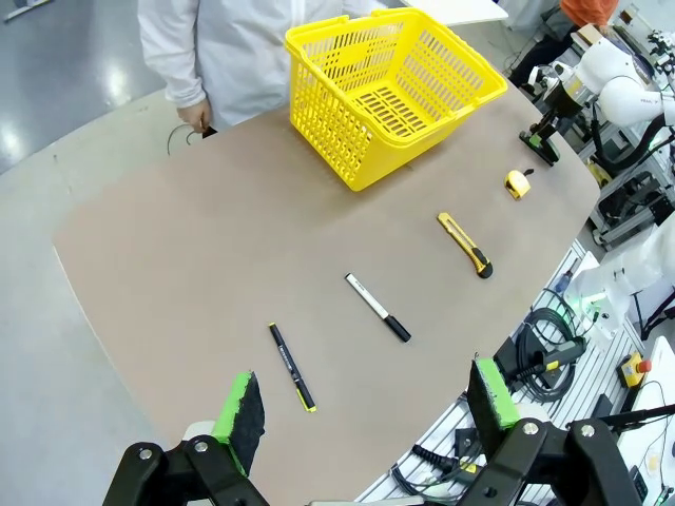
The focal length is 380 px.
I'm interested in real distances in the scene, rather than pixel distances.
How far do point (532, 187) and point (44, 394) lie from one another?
167.5cm

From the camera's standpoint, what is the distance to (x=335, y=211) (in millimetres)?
624

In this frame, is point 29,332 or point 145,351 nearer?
point 145,351

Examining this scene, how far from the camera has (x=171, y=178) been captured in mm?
566

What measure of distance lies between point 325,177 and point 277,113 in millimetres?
162

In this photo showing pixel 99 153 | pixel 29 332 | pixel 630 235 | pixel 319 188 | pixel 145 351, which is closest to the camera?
pixel 145 351

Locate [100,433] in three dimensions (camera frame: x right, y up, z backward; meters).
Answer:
(-0.829, -0.621, -1.059)

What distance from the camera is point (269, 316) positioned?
52.8 cm

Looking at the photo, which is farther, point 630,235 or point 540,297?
point 630,235

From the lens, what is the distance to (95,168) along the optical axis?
143.4 cm

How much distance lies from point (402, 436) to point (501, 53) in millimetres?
3462

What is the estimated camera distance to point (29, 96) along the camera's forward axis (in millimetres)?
1462

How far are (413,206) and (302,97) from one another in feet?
0.897

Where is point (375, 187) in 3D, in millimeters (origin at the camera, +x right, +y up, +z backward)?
(70, 124, -666)

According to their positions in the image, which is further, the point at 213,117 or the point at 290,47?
the point at 213,117

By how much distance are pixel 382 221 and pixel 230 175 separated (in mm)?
264

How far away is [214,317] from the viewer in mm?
506

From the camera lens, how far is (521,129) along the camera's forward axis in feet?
2.908

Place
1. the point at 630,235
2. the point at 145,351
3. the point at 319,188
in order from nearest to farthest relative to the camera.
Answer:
1. the point at 145,351
2. the point at 319,188
3. the point at 630,235

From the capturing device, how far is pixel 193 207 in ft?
1.834

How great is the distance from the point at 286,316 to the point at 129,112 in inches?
63.99

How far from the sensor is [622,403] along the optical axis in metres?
0.822

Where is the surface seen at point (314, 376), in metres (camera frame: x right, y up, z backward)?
(-0.030, -0.167, -0.514)
